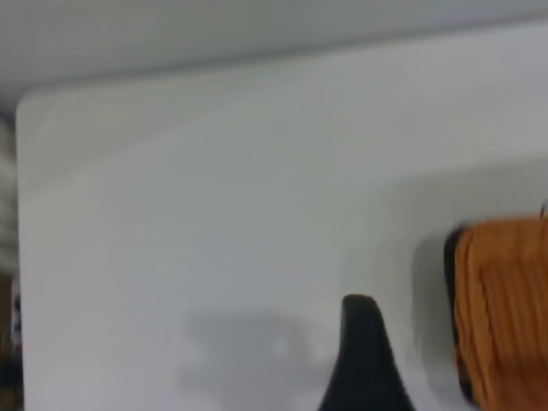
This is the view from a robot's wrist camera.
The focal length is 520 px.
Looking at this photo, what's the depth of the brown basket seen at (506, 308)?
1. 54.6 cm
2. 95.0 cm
1.
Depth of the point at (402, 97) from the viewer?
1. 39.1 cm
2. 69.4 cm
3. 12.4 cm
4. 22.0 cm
2.
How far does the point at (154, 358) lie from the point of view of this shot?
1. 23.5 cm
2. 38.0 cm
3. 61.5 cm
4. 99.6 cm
3.
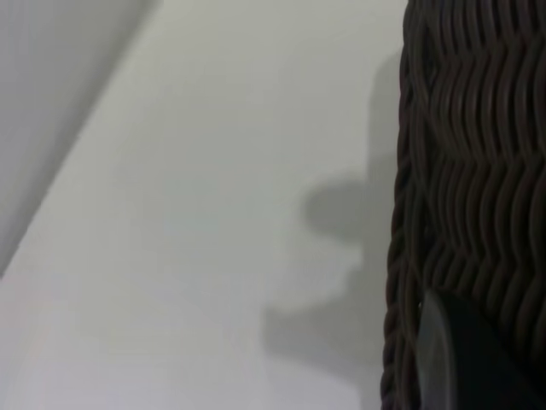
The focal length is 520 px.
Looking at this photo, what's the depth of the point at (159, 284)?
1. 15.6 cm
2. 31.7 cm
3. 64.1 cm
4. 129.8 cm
2.
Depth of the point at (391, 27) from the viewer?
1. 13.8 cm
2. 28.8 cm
2.
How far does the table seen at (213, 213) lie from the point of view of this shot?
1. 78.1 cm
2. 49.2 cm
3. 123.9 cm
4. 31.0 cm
4.
